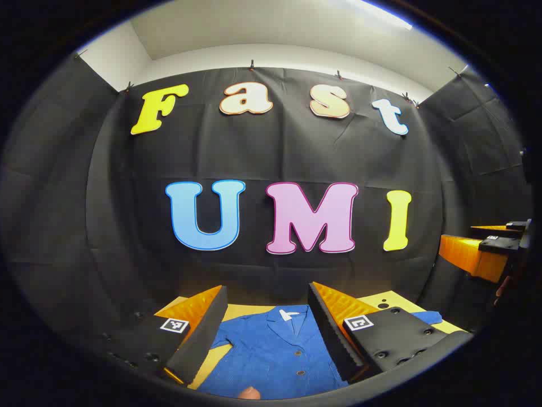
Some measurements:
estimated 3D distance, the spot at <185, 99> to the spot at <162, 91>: 20.9 cm
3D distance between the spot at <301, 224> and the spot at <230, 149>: 42.9 cm
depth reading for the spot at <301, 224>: 65.9 cm
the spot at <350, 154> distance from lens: 67.5 cm
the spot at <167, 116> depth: 65.7 cm
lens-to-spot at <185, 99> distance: 66.3 cm
